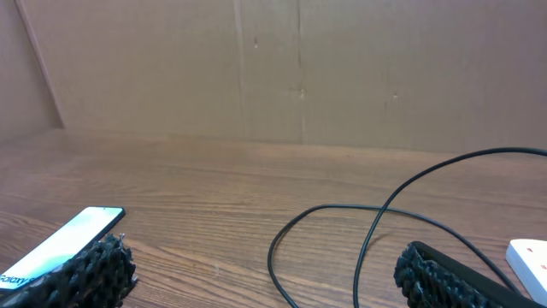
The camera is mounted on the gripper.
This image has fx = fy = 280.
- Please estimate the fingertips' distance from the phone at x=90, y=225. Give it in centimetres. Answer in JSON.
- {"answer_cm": 42}
